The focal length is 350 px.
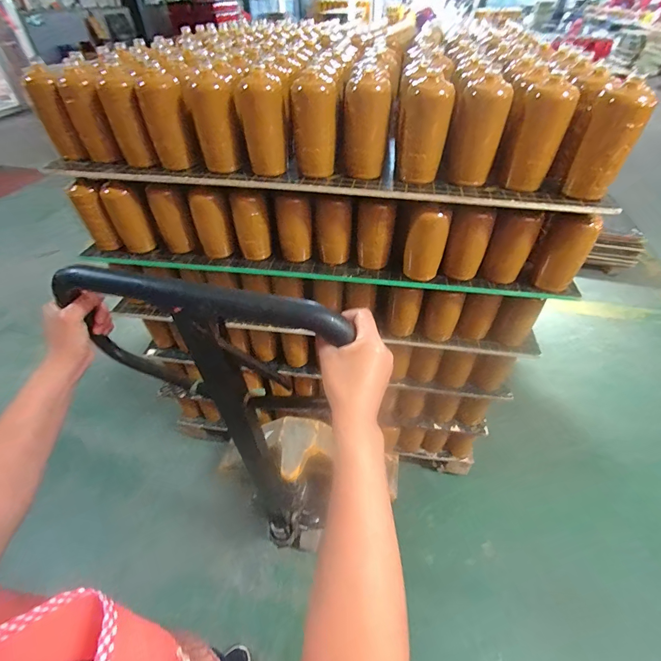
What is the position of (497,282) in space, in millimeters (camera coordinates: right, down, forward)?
(383, -110, 809)

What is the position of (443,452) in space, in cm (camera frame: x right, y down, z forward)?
(43.1, 46.8, 135.3)

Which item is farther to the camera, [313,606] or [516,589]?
[516,589]

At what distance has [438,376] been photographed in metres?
1.085

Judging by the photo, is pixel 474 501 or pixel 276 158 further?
pixel 474 501

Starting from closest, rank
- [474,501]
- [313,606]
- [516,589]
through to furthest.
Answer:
1. [313,606]
2. [516,589]
3. [474,501]

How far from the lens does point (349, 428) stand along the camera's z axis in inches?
13.71

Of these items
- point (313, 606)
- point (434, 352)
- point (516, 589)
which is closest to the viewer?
point (313, 606)

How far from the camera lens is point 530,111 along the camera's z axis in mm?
619

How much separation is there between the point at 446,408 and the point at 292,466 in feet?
1.788

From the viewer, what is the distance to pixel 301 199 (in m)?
0.787

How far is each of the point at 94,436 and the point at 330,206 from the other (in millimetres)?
1466

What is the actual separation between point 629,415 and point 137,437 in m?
2.279

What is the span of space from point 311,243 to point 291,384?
1.655 feet

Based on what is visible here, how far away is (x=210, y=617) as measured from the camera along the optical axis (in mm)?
1147

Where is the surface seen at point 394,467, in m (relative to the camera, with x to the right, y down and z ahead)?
(0.242, 0.519, 1.343)

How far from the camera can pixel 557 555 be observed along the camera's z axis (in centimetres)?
123.3

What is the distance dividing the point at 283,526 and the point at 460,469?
2.464 ft

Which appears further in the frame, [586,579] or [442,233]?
[586,579]

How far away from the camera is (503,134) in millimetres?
661

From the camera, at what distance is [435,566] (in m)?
1.231

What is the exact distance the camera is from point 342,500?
1.078 feet

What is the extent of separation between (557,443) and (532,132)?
1.404m
